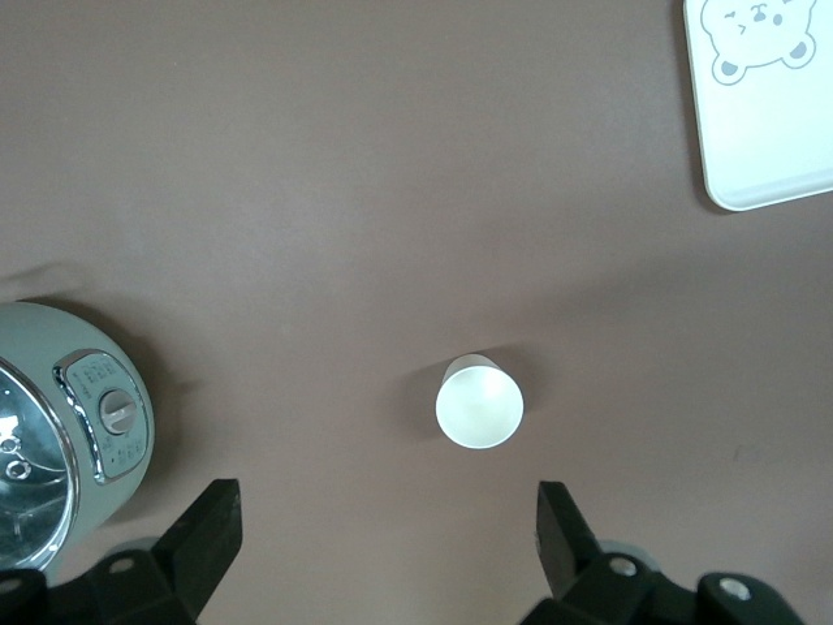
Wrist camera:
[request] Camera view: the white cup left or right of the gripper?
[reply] right
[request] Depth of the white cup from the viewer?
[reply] 17.5 inches
